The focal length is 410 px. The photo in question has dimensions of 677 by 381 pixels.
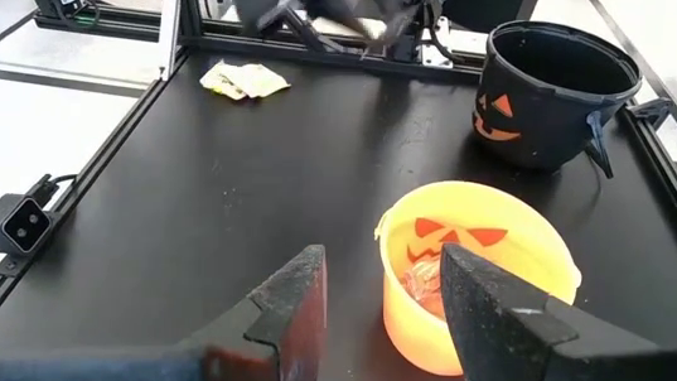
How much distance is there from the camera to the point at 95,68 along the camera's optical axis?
6.796ft

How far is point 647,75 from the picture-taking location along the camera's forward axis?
2418mm

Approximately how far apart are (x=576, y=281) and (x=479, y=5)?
2.538m

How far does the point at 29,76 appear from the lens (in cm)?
200.0

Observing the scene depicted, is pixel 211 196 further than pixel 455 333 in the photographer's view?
Yes

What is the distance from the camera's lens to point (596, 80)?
0.525m

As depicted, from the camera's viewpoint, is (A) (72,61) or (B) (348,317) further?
(A) (72,61)

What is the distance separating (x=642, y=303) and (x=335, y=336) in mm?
320

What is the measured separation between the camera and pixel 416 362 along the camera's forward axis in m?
0.352

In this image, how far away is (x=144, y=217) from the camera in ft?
1.475

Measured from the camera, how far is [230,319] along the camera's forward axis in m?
0.066

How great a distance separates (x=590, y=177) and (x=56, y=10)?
86.3 centimetres

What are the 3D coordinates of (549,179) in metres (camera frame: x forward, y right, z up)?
(0.531, 0.275, 0.014)

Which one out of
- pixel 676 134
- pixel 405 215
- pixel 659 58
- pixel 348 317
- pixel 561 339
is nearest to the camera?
pixel 561 339

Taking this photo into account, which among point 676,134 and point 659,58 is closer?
point 676,134

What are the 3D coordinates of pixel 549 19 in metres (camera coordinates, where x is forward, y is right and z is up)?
(2.831, 1.459, 1.183)

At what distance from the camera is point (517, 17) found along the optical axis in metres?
2.361

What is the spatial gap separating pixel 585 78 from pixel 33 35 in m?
2.714

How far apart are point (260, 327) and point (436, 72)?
667 mm

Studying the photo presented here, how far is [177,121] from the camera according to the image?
1.850 ft

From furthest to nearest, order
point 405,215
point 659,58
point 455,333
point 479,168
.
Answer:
1. point 659,58
2. point 479,168
3. point 405,215
4. point 455,333

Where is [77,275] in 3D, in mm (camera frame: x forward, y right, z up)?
(397, -254, -83)

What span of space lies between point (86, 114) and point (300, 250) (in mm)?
1814
